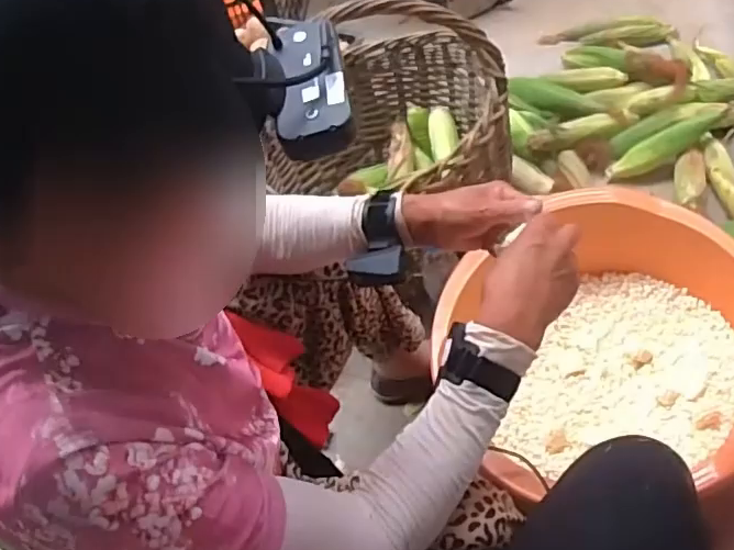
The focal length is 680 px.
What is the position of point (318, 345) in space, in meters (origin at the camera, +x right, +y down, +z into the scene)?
(-0.061, 0.085, 0.827)

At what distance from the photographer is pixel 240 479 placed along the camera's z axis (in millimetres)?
424

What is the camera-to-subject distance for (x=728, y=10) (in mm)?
1562

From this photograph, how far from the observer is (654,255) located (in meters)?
1.026

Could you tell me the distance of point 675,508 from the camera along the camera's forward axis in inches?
19.21

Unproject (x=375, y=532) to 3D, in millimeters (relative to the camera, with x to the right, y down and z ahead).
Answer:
(-2, 186, 469)

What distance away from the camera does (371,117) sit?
1.406m

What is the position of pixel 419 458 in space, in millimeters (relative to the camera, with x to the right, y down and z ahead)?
(36, 138, 499)

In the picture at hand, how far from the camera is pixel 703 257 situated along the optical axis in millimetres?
938

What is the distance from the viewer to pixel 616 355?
0.985m

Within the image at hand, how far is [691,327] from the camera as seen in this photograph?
96.4 cm

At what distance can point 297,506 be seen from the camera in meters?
0.442
